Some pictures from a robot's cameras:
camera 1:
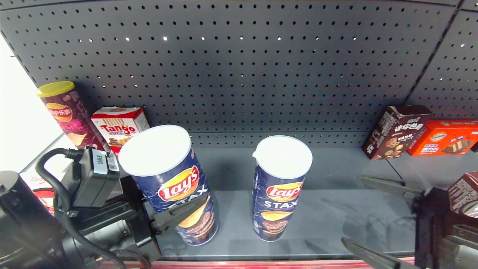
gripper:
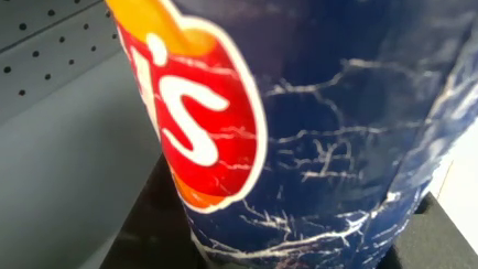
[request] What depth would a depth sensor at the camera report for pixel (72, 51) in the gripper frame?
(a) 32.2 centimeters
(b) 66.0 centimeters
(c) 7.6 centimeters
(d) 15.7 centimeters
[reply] (a)
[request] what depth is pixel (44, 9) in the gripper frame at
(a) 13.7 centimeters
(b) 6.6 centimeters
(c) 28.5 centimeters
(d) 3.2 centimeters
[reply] (c)
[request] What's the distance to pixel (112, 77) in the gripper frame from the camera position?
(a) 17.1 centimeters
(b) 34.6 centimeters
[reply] (b)
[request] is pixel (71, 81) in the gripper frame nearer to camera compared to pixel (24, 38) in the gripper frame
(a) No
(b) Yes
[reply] (a)
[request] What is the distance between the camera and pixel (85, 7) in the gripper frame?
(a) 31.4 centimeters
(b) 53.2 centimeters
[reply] (a)
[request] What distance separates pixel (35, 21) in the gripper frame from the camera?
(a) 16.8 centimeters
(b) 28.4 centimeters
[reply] (b)
